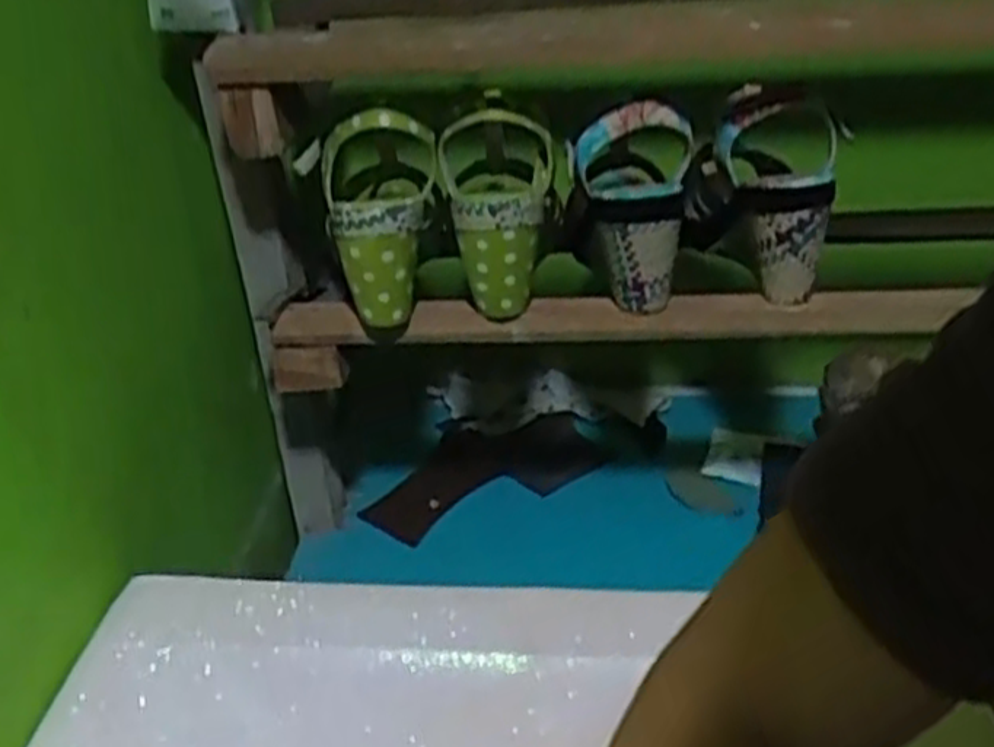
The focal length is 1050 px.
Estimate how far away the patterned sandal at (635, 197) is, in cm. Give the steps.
Endpoints: (653, 98), (621, 309)
Real span ≈ 14.5 cm
Span in the image = √((653 - 621)² + (309 - 98)²) = 213 px
Depth = focal length · real span / span in the image = 1050 · 14.5 / 213 = 71.5 cm
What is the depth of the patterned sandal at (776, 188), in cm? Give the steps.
Endpoints: (779, 89), (772, 304)
Real span ≈ 14.6 cm
Span in the image = √((779 - 772)² + (304 - 89)²) = 215 px
Depth = focal length · real span / span in the image = 1050 · 14.6 / 215 = 71.3 cm
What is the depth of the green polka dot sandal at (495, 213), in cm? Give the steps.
Endpoints: (494, 106), (494, 320)
Real span ≈ 14.8 cm
Span in the image = 320 - 106 = 214 px
Depth = focal length · real span / span in the image = 1050 · 14.8 / 214 = 72.6 cm
